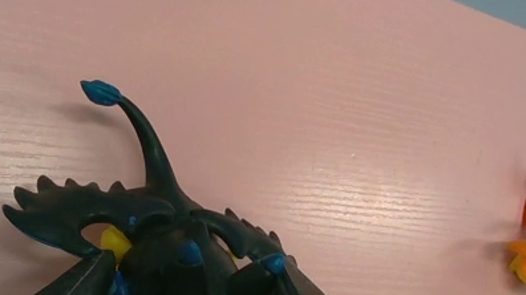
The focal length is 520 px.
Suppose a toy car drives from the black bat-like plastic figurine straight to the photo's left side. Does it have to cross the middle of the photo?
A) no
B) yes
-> A)
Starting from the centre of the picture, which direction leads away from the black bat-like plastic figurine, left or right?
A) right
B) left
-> A)
